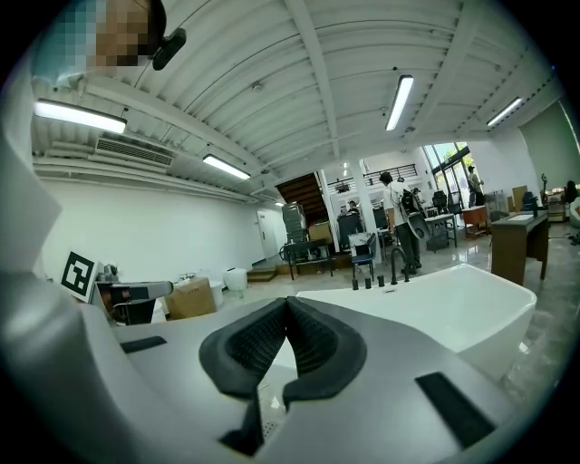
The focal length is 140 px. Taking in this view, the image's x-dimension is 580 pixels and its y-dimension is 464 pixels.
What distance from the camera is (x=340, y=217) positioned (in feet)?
11.33

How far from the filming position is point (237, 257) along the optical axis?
3.81 meters

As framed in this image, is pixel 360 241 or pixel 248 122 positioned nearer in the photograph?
pixel 248 122

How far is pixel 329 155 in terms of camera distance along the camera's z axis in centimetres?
317.9

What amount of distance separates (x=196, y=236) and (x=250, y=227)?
207.7cm

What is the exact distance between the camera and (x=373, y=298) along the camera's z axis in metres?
0.82

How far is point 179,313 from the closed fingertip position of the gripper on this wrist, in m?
2.40

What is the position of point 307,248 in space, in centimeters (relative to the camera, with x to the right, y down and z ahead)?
(46.4, 46.7, 318.3)

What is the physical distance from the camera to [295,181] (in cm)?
420.8

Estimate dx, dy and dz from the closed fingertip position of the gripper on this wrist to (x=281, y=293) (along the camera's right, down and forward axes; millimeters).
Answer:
(-123, 1212, 2439)

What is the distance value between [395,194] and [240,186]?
12.195ft

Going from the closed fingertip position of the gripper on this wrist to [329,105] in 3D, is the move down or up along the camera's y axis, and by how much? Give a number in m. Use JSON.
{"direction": "up", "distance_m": 1.783}

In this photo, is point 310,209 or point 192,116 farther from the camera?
point 310,209

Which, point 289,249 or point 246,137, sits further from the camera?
point 289,249

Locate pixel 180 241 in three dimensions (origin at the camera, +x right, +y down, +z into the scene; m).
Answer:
(-2.162, 0.253, 2.343)

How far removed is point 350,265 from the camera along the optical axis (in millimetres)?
3051

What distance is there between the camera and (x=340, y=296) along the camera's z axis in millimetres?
958

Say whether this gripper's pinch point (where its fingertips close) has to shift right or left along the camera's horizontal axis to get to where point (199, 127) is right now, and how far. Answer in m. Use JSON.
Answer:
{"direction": "left", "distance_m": 1.193}

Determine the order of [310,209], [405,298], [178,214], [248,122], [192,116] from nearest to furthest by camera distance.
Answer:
[405,298]
[192,116]
[248,122]
[178,214]
[310,209]

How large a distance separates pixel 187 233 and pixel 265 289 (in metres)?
2.09

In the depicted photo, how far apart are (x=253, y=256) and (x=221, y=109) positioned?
13.229ft

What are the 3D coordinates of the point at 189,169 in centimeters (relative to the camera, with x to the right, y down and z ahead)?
(-199.4, -122.1, 230.1)

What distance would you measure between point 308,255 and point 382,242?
5.690ft

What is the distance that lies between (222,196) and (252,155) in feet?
4.87

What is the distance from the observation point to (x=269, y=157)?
2.84 meters

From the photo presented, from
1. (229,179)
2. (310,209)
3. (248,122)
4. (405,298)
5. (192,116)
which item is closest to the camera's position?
(405,298)

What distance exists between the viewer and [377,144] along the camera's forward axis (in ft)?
9.07
